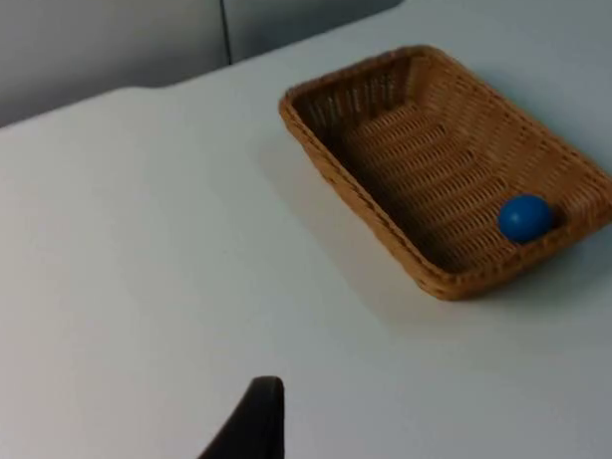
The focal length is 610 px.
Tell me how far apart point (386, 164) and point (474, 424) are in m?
0.277

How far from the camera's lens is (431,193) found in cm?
58.9

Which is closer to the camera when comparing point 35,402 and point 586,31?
point 35,402

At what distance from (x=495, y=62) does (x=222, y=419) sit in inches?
21.27

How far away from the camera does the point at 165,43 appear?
2.533 feet

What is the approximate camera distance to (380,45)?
78.6 cm

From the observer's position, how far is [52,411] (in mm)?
458

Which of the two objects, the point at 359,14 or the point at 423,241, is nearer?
the point at 423,241

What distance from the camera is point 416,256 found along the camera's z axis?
0.473 meters

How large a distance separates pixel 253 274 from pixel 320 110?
0.647 feet

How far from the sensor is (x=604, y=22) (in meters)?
0.797

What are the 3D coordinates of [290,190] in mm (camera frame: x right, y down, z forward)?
(-15, -39, 613)

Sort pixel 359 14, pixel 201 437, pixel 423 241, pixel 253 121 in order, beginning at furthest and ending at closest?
pixel 359 14 > pixel 253 121 > pixel 423 241 > pixel 201 437

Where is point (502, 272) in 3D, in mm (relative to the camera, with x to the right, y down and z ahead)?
(150, 33, 467)

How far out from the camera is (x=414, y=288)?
0.524 meters

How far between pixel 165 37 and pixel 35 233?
1.024 feet

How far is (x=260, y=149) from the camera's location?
2.156ft

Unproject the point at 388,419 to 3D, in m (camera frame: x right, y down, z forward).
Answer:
(0.060, 0.139, 0.445)

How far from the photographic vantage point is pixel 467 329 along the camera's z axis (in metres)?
0.495

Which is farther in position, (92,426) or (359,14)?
(359,14)

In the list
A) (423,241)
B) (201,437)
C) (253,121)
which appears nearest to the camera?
(201,437)

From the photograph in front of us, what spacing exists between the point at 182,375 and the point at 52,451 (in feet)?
0.336

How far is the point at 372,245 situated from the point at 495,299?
117 millimetres
